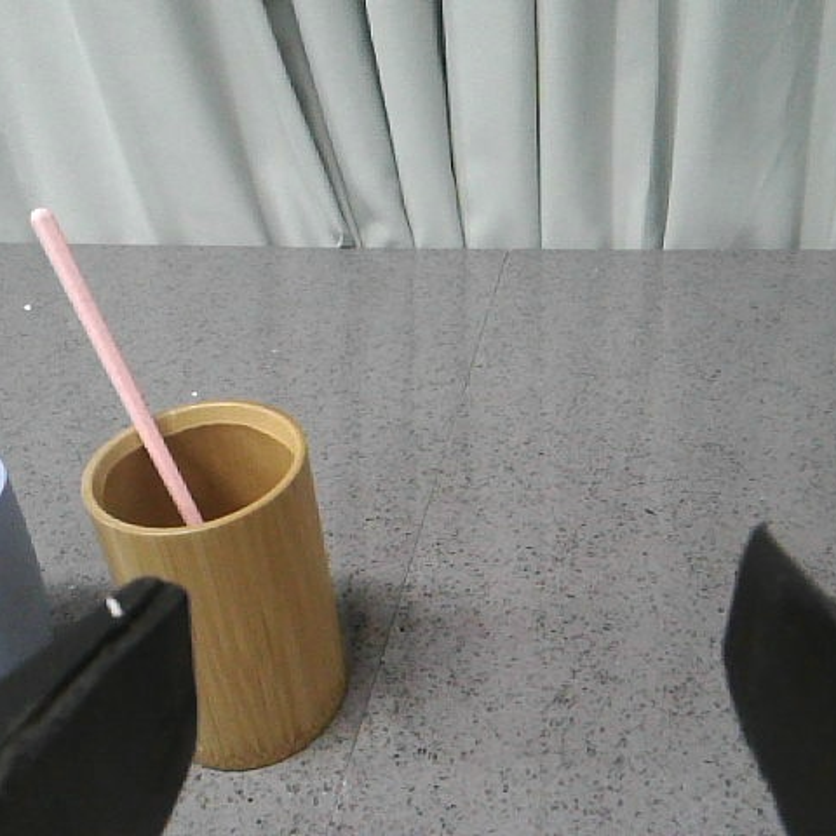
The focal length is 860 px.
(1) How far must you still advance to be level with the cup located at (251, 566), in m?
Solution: 0.166 m
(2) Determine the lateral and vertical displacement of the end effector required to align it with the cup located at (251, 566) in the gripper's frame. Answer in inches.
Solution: Left 2.8 in, then down 3.6 in
